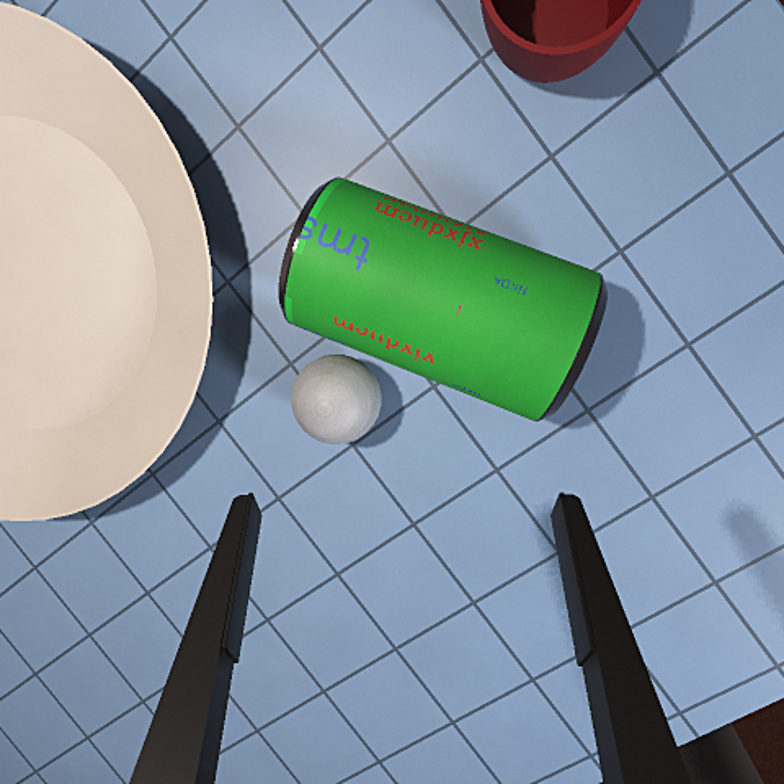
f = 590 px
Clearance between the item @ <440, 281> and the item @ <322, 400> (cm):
0.8
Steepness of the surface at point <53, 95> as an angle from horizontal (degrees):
31
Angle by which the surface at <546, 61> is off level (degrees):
90
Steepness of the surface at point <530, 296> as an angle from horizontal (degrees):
27
